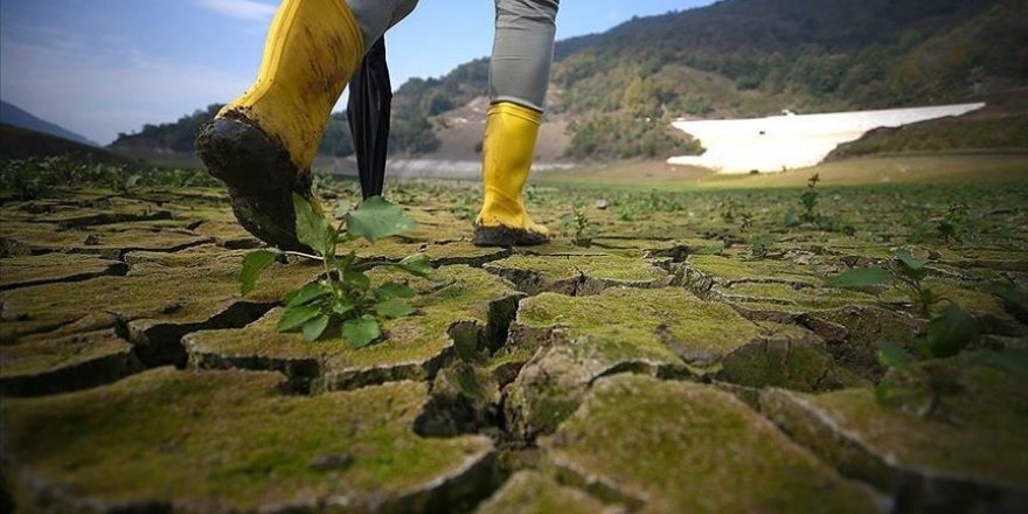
the muddy boot sole @ <255, 178> depth value (centimeters): 103.4
point <245, 147> depth estimate (centimeters): 99.6
distance from camera to the yellow rubber boot @ <507, 178> (centimeters): 153.1
camera distance point <303, 29> minus point <814, 421> (centimeters): 49.6
point <44, 374> camera range (centimeters): 67.7
the muddy boot sole @ <255, 178> ↔ the yellow rubber boot @ <507, 178> distance (centimeters): 61.5
